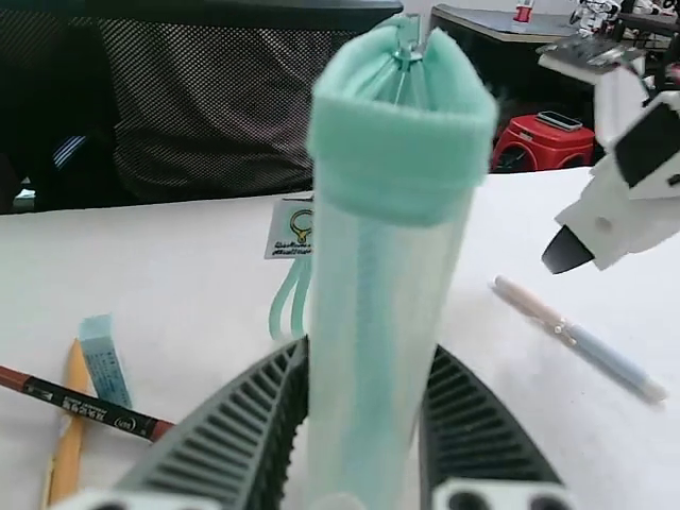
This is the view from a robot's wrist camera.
Q1. How long would the pale blue eraser near x=96, y=337 be if I held it up to a ruler? Give it in mm. A rough figure will do. Just the number.
A1. 50

Q2. How far away from the viewer does the pale blue eraser near x=96, y=337 sit? Give it in mm. A rough figure will do. Just the number.
A2. 246

